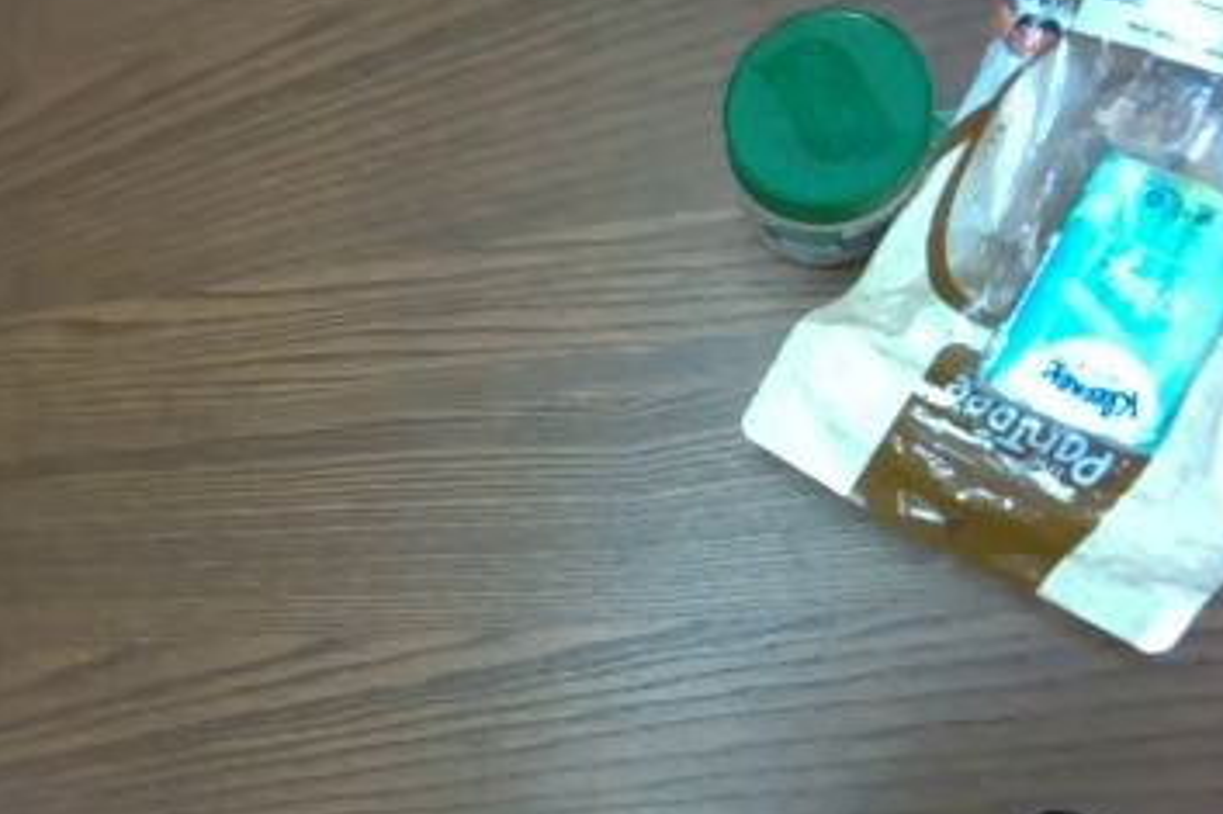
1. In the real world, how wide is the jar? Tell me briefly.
6.2 centimeters or so.
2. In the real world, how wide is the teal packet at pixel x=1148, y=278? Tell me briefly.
5.0 centimeters or so.
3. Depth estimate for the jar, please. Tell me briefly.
35.5 centimeters or so.
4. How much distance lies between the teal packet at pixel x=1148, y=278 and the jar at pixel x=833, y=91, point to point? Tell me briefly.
About 10.9 centimeters apart.
